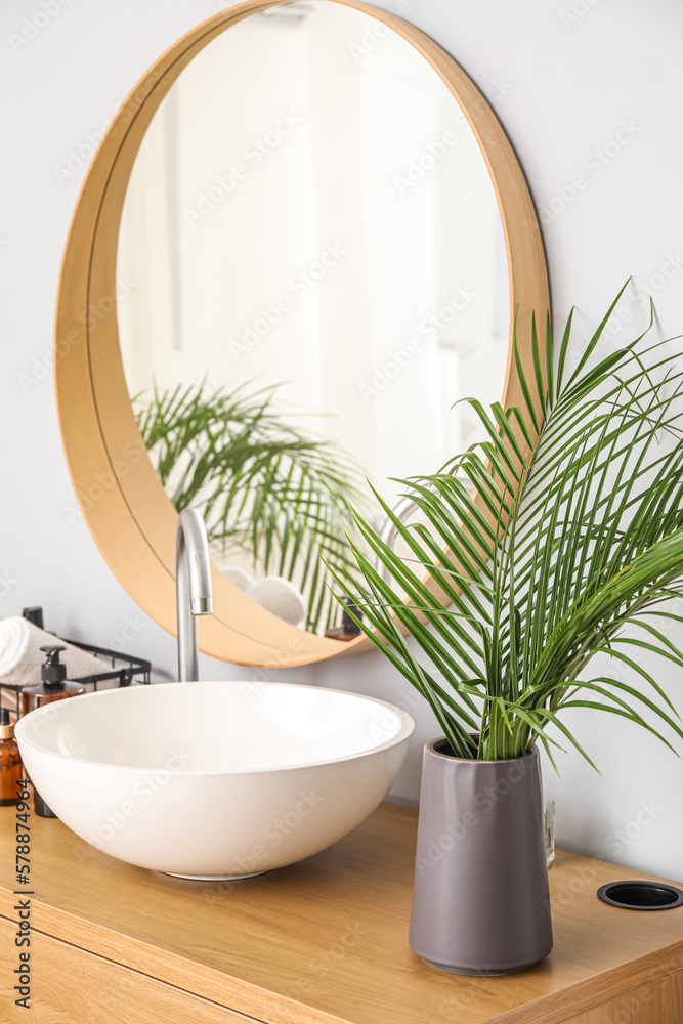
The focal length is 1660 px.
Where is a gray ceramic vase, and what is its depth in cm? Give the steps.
Location: (479, 865)
Endpoints: (477, 761), (483, 974)
Size in pixels = sqrt((483 - 477)^2 + (974 - 761)^2) = 213 px
Physical size: about 19.6 cm
Depth = focal length * physical size / size in pixels = 1660 * 19.6 / 213 = 152.8 cm
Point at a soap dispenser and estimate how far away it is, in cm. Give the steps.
Location: (48, 695)
Endpoints: (38, 812), (54, 646)
Size in pixels = sqrt((54 - 38)^2 + (812 - 646)^2) = 167 px
Physical size: about 20.0 cm
Depth = focal length * physical size / size in pixels = 1660 * 20.0 / 167 = 198.8 cm
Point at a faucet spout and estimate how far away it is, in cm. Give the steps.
Location: (191, 587)
Endpoints: (187, 681), (194, 509)
Size in pixels = sqrt((194 - 187)^2 + (681 - 509)^2) = 172 px
Physical size: about 20.5 cm
Depth = focal length * physical size / size in pixels = 1660 * 20.5 / 172 = 197.8 cm
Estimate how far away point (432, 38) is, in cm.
187.9
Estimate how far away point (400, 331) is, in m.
1.981
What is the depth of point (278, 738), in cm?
197.3
